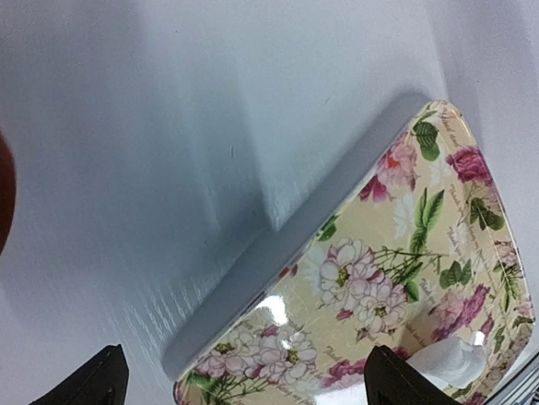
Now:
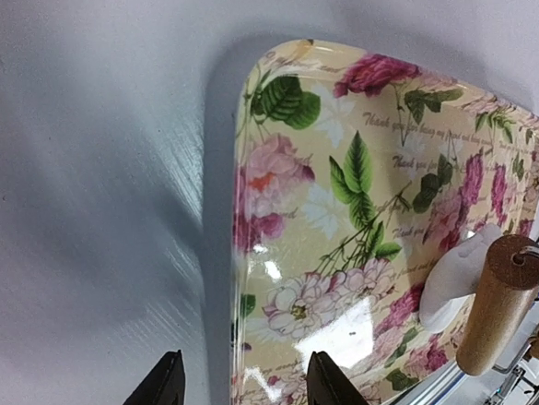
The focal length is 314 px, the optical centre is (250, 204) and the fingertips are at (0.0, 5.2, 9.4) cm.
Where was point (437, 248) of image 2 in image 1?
[430, 332]
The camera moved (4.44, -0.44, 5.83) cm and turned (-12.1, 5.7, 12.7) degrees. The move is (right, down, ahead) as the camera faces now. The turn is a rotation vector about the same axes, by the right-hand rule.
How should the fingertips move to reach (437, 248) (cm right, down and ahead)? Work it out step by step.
Match in image 1: (430, 332)
Lens distortion: too large to triangulate
Depth by eye ≈ 16.1 cm
Right of the camera ≈ 11.0 cm
Down from the camera ≈ 2.6 cm
Offset = (right, down, depth) - fingertips = (11.0, 2.6, 16.1) - (0.0, 5.2, 9.4) = (11.0, -2.6, 6.7) cm
Between the fingers? no
